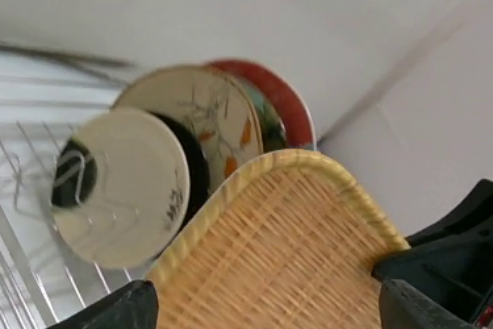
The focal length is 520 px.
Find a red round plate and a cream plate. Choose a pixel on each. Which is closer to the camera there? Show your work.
Red round plate: at (292, 112), depth ≈ 53.1 cm
Cream plate: at (120, 224), depth ≈ 48.0 cm
Depths: 48.0 < 53.1
Closer: cream plate
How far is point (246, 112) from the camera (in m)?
0.493
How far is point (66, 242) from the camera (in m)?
0.497
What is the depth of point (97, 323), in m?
0.107
